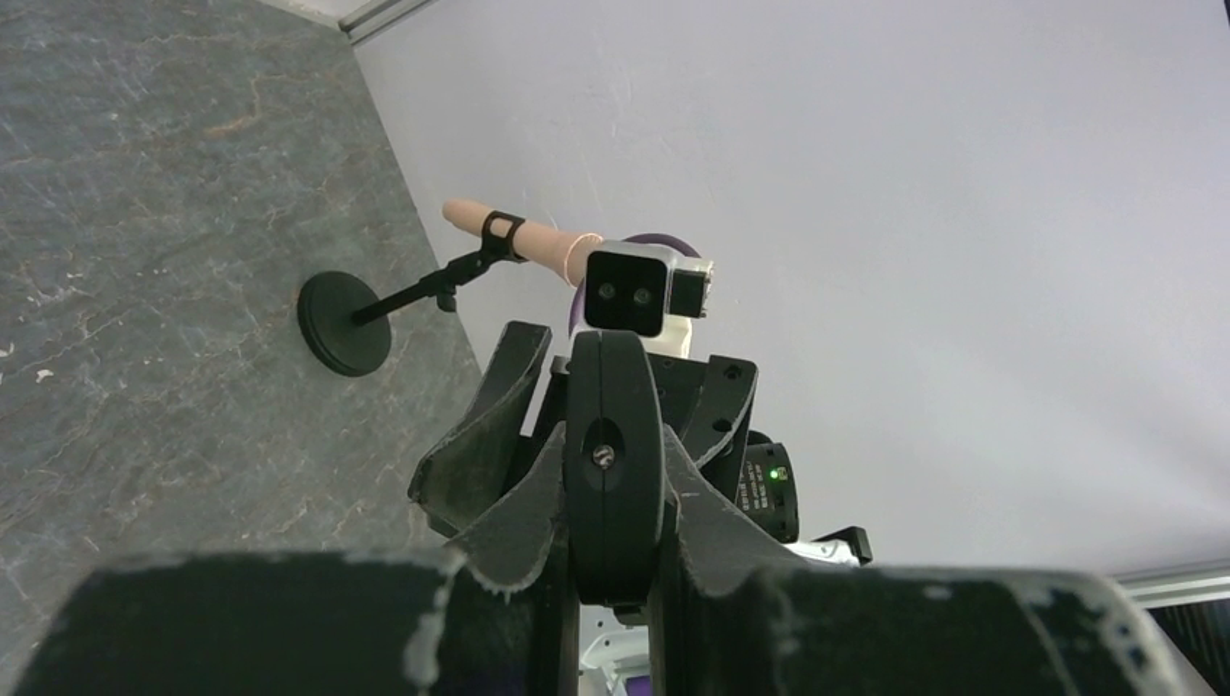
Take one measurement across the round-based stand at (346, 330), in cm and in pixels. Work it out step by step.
True size ≈ 11.2 cm
Edges: (321, 273), (365, 372)
Size in the image = √((365 - 321)² + (372 - 273)²) = 108 px
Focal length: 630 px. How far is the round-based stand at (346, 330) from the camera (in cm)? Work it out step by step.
Distance = focal length · true size / size in the image = 630 · 11.2 / 108 = 65.3 cm
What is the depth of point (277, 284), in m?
0.603
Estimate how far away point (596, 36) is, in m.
0.797
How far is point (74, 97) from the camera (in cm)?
47.8
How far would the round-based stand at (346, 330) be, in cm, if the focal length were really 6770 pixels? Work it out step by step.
Distance = focal length · true size / size in the image = 6770 · 11.2 / 108 = 702.1 cm
